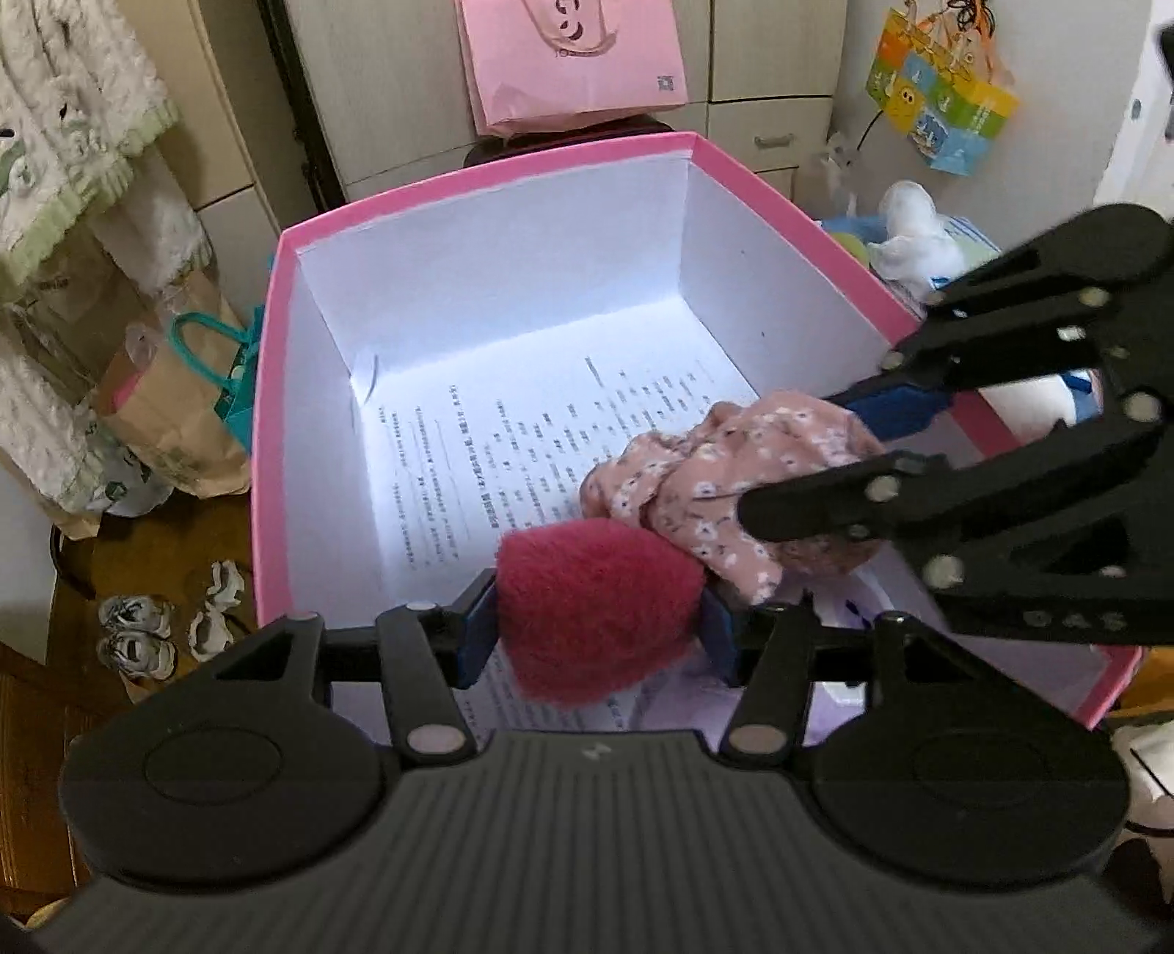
narrower than 70 mm, the fuzzy pink toy?
yes

Say how far the fuzzy pink toy at 596,601 is from the cloth at 679,488. Report lengths in millimeters. Answer in a sentence.
They're about 35 mm apart.

Range to the fuzzy pink toy (millimeters)? Tell me briefly.
Looks like 120 mm.

